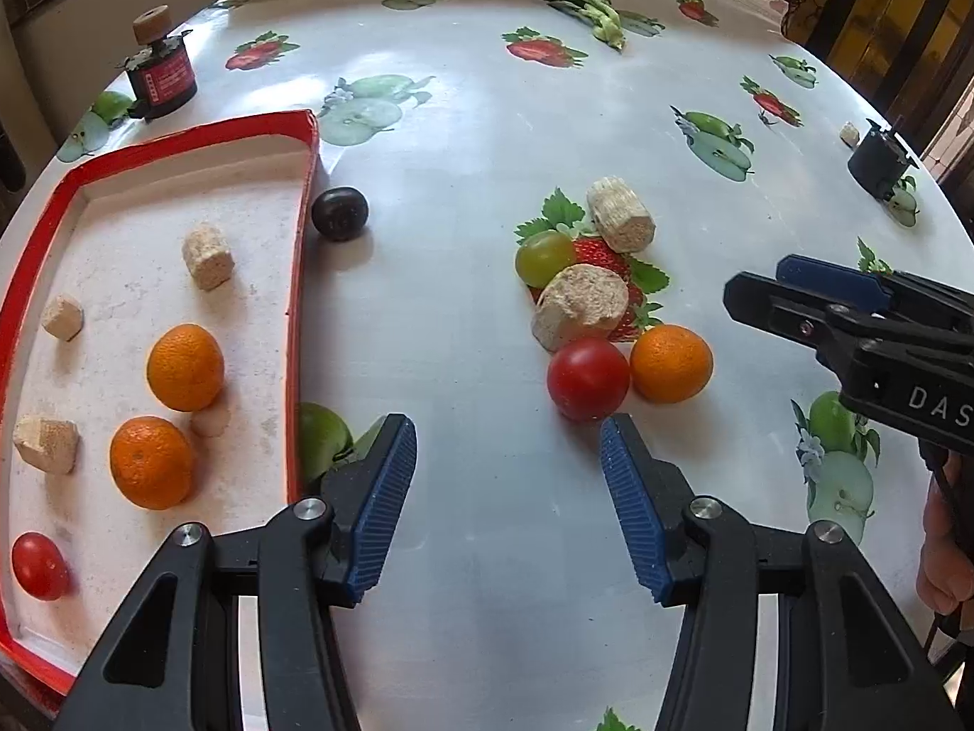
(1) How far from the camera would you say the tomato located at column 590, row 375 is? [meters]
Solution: Roughly 0.157 m from the viewpoint.
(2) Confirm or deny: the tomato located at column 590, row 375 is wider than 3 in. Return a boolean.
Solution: false
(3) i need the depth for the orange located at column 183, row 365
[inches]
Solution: Close to 5.1 in.
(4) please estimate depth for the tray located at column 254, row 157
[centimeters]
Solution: The camera is 22.5 cm from the tray located at column 254, row 157.
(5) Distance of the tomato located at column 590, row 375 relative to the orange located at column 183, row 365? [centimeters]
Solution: Roughly 15.3 cm in a straight line.
